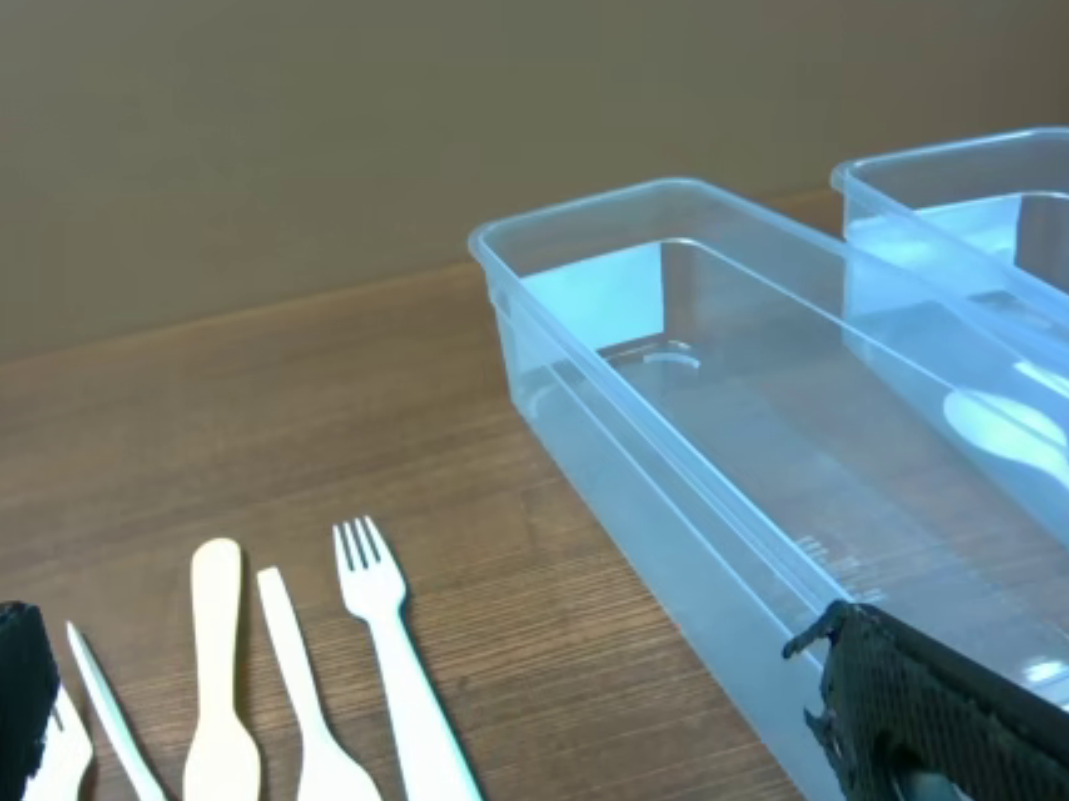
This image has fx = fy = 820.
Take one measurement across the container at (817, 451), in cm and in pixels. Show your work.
Physical size ≈ 15.9 cm
Opposite edges: (681, 627), (1057, 348)
Apparent size = √((1057 - 681)² + (627 - 348)²) = 468 px
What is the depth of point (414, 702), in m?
0.295
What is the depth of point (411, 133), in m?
0.579
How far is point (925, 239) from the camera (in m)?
0.359
